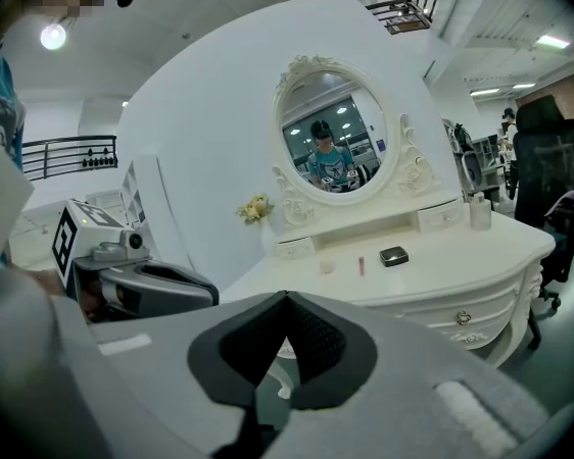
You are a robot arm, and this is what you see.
(1) So how far away from us is the spot at column 285, row 126 in this picture? (Unit: centimetres) Tell me briefly.
Solution: 64.9 centimeters.
(2) So how far away from us is the spot at column 280, row 119 in this picture? (Unit: centimetres) Tell me briefly.
Solution: 63.1 centimeters.
(3) So how far away from us is the spot at column 289, row 252 in this picture? (Unit: centimetres) Tell me briefly.
Solution: 62.6 centimeters.
(4) So how far away from us is the spot at column 198, row 303 in this picture? (Unit: centimetres) Tell me briefly.
Solution: 10.5 centimeters.
(5) So how far away from us is the spot at column 214, row 246 in this picture? (Unit: centimetres) Tell me briefly.
Solution: 112.5 centimeters.
(6) So how far away from us is the spot at column 367, row 132 in this picture? (Unit: centimetres) Tell me briefly.
Solution: 52.9 centimeters.
(7) Give me the range from the camera to the spot at column 162, row 154. (Unit: centimetres) Answer in a sentence.
Solution: I'd say 111.9 centimeters.
(8) I want to know how far the spot at column 162, row 154 is from the spot at column 280, row 119. (Unit: centimetres) Tell me briefly.
Solution: roughly 125.7 centimeters
